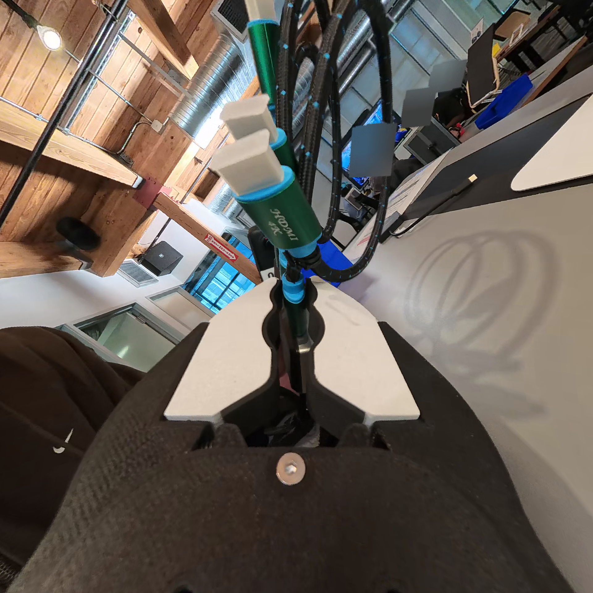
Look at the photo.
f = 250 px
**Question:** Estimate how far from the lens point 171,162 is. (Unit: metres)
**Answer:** Looks like 2.900 m.

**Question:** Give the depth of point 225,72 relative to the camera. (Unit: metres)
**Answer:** Close to 2.170 m.

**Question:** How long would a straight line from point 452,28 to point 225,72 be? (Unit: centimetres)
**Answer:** Around 581.5 cm, point to point.

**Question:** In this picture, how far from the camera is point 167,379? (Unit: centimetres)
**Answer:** Around 7.3 cm.

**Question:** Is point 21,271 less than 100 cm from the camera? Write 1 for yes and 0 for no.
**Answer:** 0

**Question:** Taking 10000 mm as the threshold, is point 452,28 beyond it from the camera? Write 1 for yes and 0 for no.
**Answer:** 0

